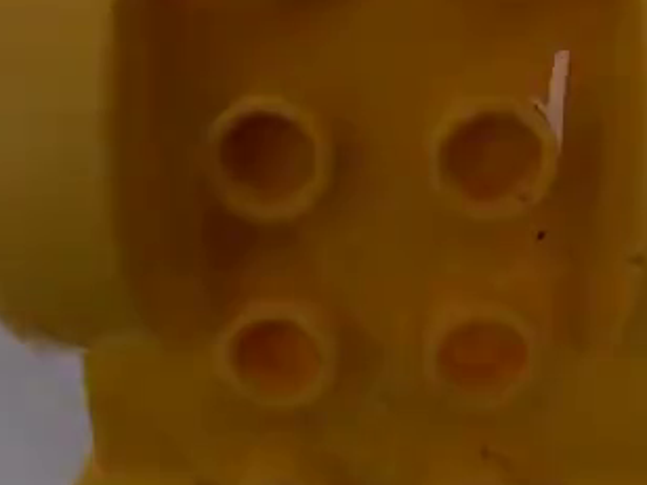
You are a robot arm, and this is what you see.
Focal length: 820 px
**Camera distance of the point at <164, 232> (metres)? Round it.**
0.06 metres.

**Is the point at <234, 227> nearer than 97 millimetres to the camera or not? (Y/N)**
Y.

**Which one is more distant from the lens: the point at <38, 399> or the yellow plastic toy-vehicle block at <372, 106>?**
The point at <38, 399>.

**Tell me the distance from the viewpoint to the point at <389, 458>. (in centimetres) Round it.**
7 centimetres.

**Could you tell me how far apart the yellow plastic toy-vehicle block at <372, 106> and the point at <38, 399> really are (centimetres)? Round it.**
10 centimetres.

